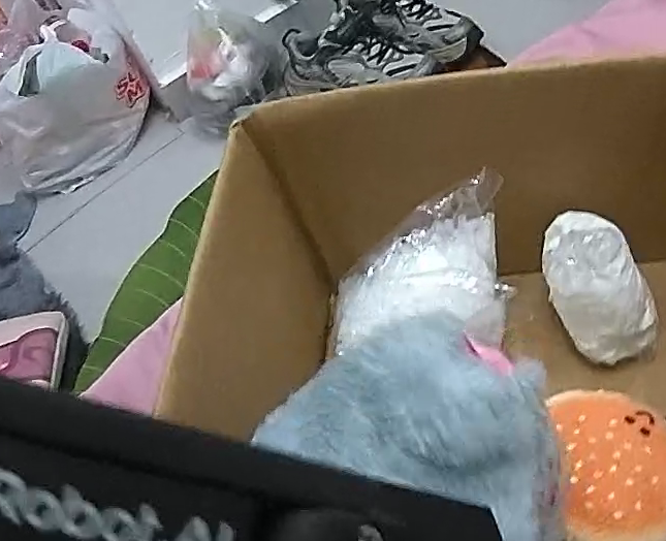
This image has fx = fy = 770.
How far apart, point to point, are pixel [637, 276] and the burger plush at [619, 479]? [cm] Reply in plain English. I'd say 6.8 centimetres.
